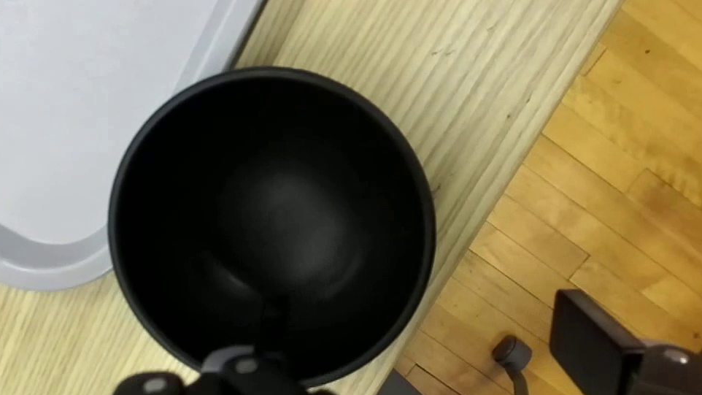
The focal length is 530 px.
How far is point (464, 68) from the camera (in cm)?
24.0
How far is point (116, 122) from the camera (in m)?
0.249
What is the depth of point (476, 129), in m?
0.245
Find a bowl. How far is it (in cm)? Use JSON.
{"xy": [271, 221], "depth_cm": 25.0}
